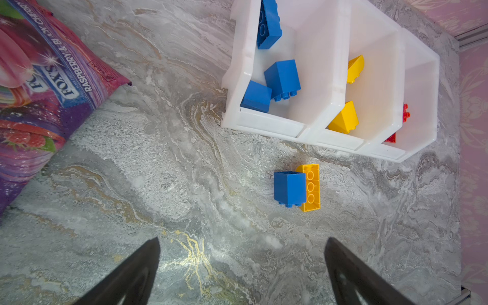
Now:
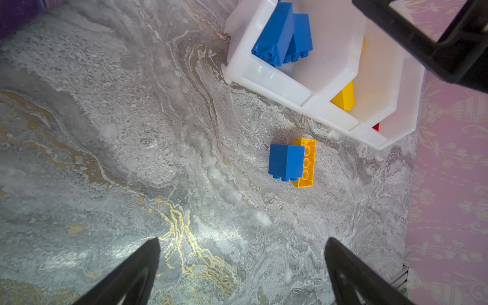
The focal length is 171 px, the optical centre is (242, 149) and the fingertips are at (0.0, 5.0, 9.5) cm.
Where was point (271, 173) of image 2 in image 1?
[276, 199]
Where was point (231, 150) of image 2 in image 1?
[236, 183]
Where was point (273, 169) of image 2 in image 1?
[277, 196]
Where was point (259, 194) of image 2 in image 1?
[267, 219]
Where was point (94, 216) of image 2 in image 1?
[131, 248]
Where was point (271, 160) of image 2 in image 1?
[275, 187]
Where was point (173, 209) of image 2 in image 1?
[189, 238]
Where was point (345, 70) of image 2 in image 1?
[331, 104]
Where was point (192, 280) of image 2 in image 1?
[210, 300]
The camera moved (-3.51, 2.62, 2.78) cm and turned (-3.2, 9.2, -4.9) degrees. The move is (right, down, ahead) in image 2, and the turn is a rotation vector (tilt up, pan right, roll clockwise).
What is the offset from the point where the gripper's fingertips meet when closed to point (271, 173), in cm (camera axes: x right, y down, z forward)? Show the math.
In image 1: (276, 199)
Lens distortion: small
Without the rotation = (276, 199) rotated by (3.2, -9.2, 4.9) degrees = (244, 190)
Shift in x = 244 - 271 = -27 px
Pixels from centre = 244 - 242 = 2 px
Depth = (focal length * move right - pixels from centre * move ahead) / shift = (171 * (-3.51) - 2 * 2.78) / (-27) = (-600.21 - 5.56) / (-27) = -605.77 / (-27) = 22.4 cm
Right of the camera: about 3.9 cm
Down from the camera: about 2.9 cm
From the fingertips = (right, down, depth) - fingertips = (3.9, 2.9, 22.4) - (0.0, 5.0, 9.5) = (3.9, -2.1, 12.9) cm
Between the fingers? no
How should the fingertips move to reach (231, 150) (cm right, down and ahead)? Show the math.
In image 1: (236, 183)
Lens distortion: small
Without the rotation = (236, 183) rotated by (3.2, -9.2, 4.9) degrees = (206, 172)
Shift in x = 206 - 231 = -25 px
Pixels from centre = 206 - 242 = -36 px
Depth = (focal length * move right - pixels from centre * move ahead) / shift = (171 * (-3.51) - (-36) * 2.78) / (-25) = (-600.21 - (-100.08)) / (-25) = -500.13 / (-25) = 20.0 cm
Right of the camera = (x - centre x) * depth / focal length = (231 - 242) * 20.0 / 171 = -1.3 cm
Down from the camera = (y - centre y) * depth / focal length = (150 - 149) * 20.0 / 171 = 0.1 cm
From the fingertips = (right, down, depth) - fingertips = (-1.3, 0.1, 20.0) - (0.0, 5.0, 9.5) = (-1.3, -4.9, 10.5) cm
Between the fingers? no
